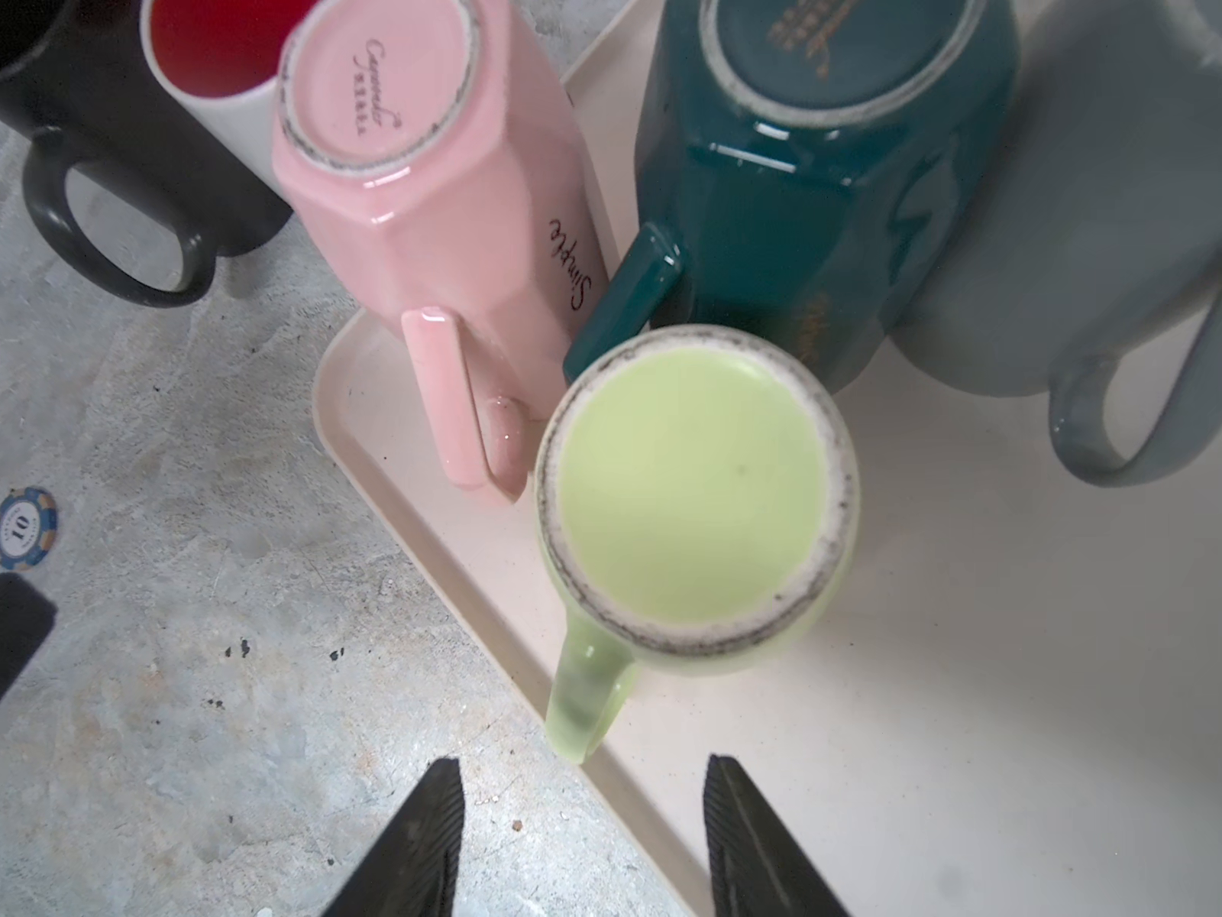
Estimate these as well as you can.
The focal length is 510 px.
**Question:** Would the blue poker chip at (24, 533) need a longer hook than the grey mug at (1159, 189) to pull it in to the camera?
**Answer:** yes

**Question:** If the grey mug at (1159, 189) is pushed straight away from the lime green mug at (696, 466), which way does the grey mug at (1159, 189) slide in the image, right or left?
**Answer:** right

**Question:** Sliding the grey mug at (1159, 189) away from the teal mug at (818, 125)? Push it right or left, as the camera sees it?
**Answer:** right

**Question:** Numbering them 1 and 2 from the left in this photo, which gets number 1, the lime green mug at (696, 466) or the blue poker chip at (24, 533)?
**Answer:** the blue poker chip

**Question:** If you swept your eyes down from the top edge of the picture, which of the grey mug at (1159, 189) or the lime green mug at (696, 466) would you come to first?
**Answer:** the grey mug

